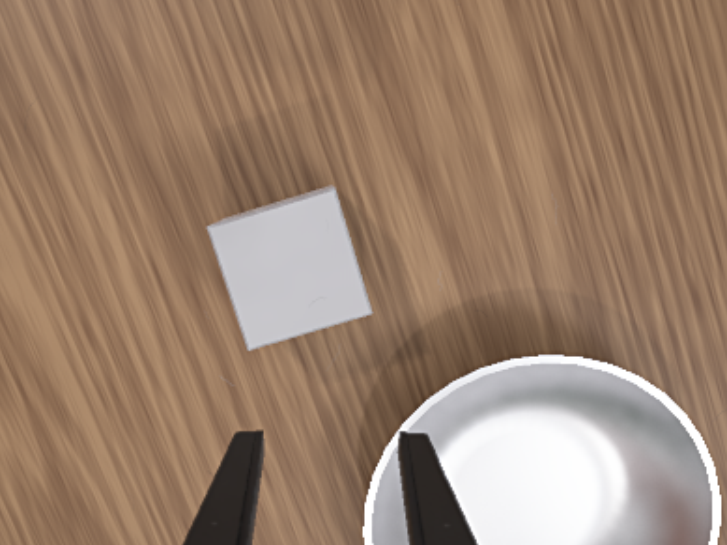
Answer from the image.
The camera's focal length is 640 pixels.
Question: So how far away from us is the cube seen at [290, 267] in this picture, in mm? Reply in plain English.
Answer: Measured from the camera, the cube seen at [290, 267] is 220mm away.

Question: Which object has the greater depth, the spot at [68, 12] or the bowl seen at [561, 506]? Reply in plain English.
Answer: Of the spot at [68, 12] and the bowl seen at [561, 506], the more remote from the camera is the bowl seen at [561, 506].

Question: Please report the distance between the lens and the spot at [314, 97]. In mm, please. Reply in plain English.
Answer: The camera's distance to the spot at [314, 97] comes out to 257mm.

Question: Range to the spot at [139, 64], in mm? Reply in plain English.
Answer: The camera sees the spot at [139, 64] at a depth of 250mm.

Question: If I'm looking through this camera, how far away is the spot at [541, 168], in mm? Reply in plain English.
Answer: From the viewpoint of this photo, the spot at [541, 168] is 267mm away.

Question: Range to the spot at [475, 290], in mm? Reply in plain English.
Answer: The range from the camera to the spot at [475, 290] is 273mm.

